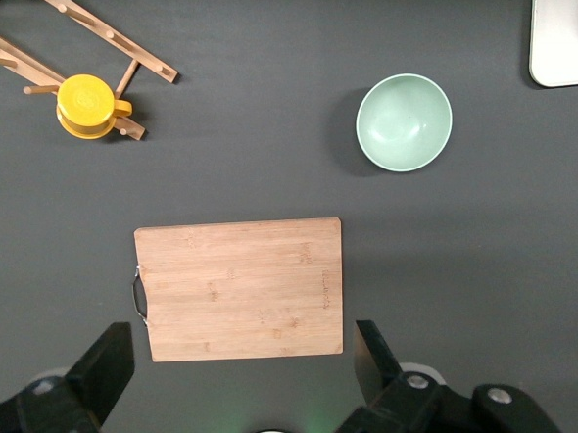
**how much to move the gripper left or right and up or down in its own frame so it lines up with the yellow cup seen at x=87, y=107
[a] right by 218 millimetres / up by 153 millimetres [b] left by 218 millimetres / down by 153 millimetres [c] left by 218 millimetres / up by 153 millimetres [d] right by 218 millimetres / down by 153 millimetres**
[c] left by 218 millimetres / up by 153 millimetres

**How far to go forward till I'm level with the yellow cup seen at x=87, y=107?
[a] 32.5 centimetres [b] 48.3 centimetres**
[a] 32.5 centimetres

